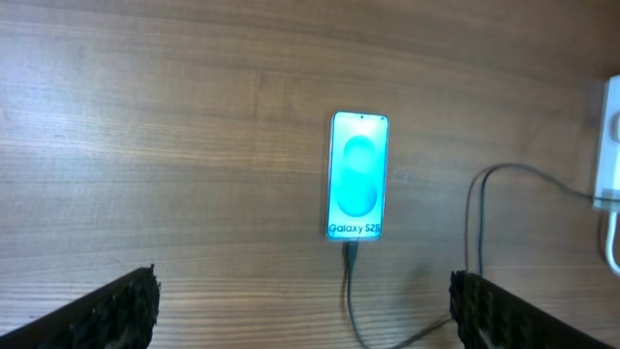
Pixel (222,23) is how far from the camera? Reply in plain English.
Somewhere near 322 millimeters.

How far is pixel (201,30) from me, looking through this camera? Reply in plain English.
Around 317 millimeters.

Could you estimate how far pixel (298,264) is from the camera? Reply in plain English.
359 millimeters from the camera.

What is the distance between the camera and pixel (63,196)? Reply in plain English.
291 millimeters.

Estimate depth: pixel (453,256). Reply in plain English.
That's 419 millimeters.

What's the range from the camera to pixel (305,168)? Reply in plain English.
Somewhere near 355 millimeters.

Could you check if pixel (480,322) is closer to the camera than 60 millimeters? Return a boolean.
False

how far between pixel (63,196) and pixel (201,30)
Reply in plain English.
208 millimeters

